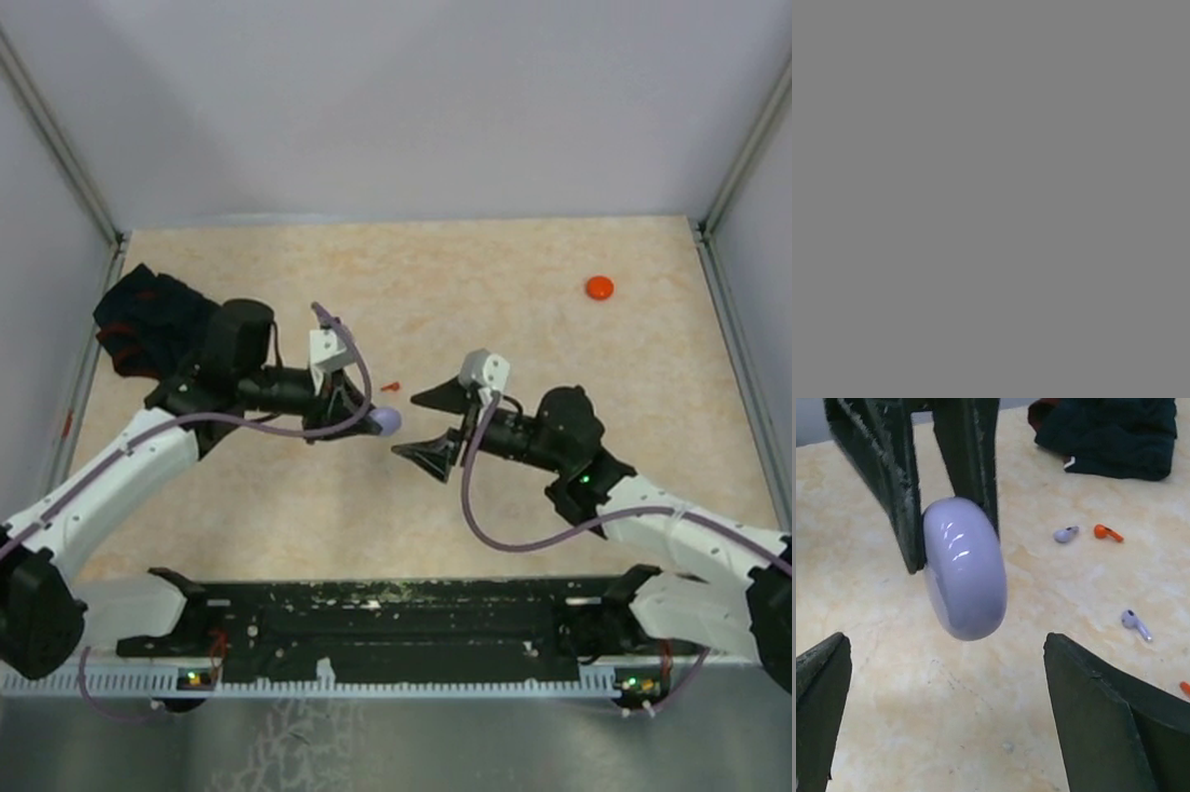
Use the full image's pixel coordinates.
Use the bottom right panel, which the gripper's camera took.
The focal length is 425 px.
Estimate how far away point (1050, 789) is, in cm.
29.4
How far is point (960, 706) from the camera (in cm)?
33.9
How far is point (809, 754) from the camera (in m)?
0.107
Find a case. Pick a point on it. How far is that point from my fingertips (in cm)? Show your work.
Where the fingertips would meet: at (951, 642), depth ≈ 14.9 cm
Case: at (964, 583), depth ≈ 12.5 cm
Forward = object depth - fingertip depth = 12.5 - 14.9 = -2.4 cm
Right of the fingertips ≈ 0.5 cm
Down from the fingertips ≈ -2.1 cm
Straight-line distance = √(forward² + right² + down²) = √((-2.4)² + 0.5² + (-2.1)²) = 3.2 cm
